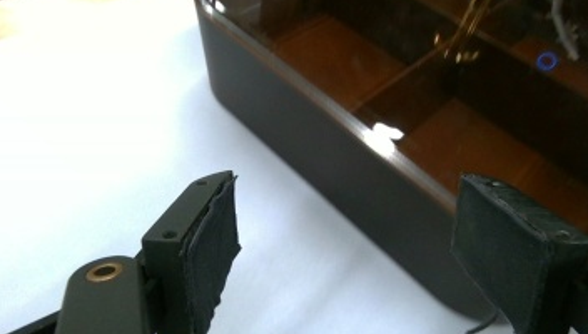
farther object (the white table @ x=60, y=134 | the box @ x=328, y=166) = The white table.
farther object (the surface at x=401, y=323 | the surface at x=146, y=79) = The surface at x=146, y=79.
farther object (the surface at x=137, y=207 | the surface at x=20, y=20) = The surface at x=20, y=20.
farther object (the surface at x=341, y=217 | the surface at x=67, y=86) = The surface at x=67, y=86.
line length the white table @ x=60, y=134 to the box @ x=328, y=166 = 16 centimetres.
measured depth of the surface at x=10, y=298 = 17 centimetres.
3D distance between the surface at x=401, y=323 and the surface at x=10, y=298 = 18 centimetres.
